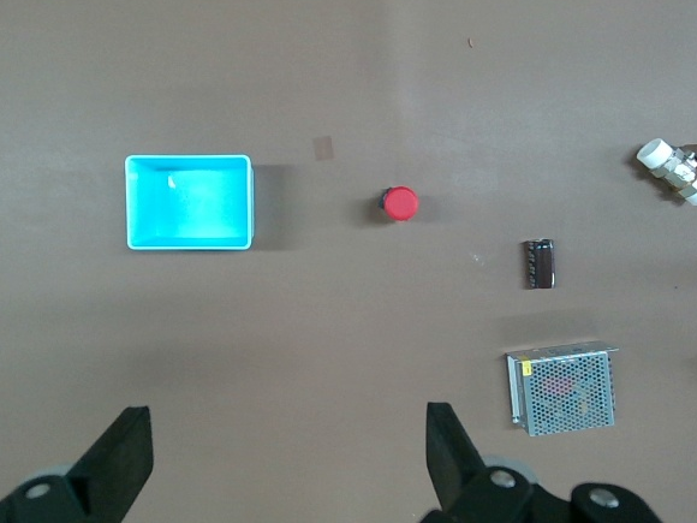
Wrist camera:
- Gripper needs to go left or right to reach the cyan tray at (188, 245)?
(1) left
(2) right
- 1
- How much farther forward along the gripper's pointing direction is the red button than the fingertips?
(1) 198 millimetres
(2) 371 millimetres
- 2
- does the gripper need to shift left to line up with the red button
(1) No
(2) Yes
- 1
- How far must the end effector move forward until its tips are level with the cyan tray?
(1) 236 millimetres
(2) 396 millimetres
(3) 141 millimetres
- 2
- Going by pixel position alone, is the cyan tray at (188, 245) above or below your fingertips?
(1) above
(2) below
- 1
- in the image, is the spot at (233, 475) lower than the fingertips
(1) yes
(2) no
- 1
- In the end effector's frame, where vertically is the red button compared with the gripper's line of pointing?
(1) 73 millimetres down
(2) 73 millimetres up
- 2
